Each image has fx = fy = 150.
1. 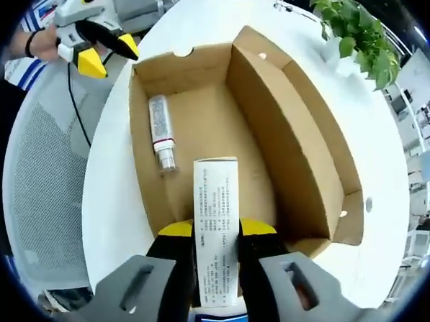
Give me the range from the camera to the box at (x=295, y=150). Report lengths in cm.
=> 14.2 centimetres.
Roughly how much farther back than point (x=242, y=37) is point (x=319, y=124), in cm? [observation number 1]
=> 5.6 centimetres.
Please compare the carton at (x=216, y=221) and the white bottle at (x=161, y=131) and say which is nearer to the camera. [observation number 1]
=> The carton.
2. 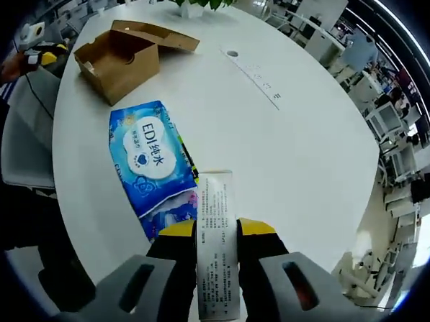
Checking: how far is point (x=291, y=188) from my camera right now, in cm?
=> 28.2 centimetres.
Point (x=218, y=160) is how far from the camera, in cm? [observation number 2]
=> 27.5 centimetres.
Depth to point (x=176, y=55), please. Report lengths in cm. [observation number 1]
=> 16.8 centimetres.
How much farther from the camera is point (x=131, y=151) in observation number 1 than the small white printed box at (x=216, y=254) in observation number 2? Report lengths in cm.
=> 12.6 centimetres.
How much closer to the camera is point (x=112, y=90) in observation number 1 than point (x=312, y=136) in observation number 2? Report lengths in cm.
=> 9.7 centimetres.
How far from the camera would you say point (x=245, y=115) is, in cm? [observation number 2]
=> 32.0 centimetres.
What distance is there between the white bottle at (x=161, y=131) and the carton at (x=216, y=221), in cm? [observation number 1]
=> 14.6 centimetres.
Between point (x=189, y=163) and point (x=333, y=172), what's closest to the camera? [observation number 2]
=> Point (x=189, y=163).
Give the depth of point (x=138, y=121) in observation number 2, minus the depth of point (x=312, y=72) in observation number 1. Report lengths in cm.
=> -7.7 centimetres.
